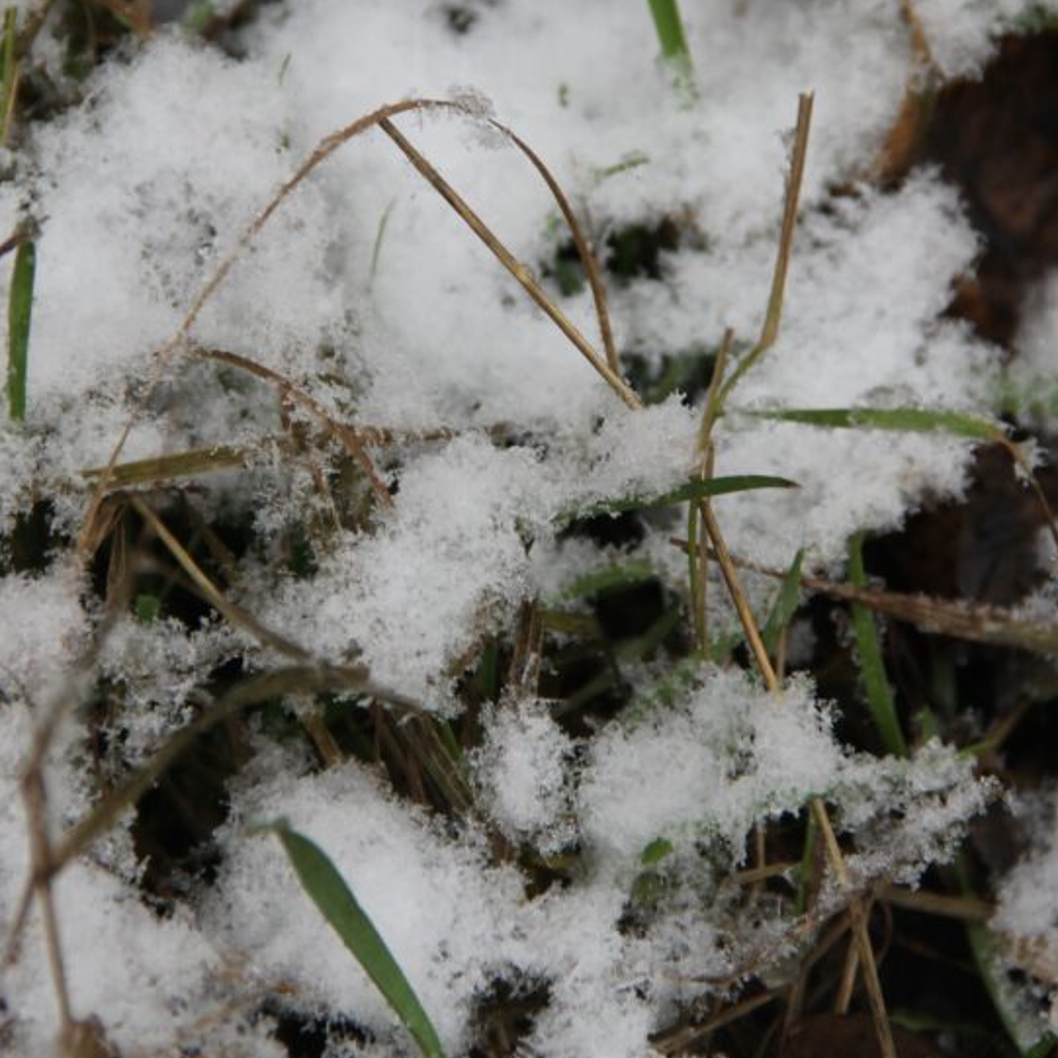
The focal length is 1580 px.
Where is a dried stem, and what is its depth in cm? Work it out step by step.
Pixel: (511, 263)
Endpoints: (380, 120), (638, 407)
Size in the image = sqrt((638 - 380)^2 + (407 - 120)^2) = 386 px
True size ≈ 4.8 cm
Depth = focal length * true size / size in the image = 1580 * 4.8 / 386 = 19.6 cm
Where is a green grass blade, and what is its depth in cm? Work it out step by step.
Pixel: (892, 419)
Endpoints: (742, 411), (1002, 427)
Size in the image = sqrt((1002 - 742)^2 + (427 - 411)^2) = 260 px
True size ≈ 3.3 cm
Depth = focal length * true size / size in the image = 1580 * 3.3 / 260 = 20.1 cm
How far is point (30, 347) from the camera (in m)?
0.200
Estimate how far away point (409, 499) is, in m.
0.198
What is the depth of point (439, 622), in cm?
19.1
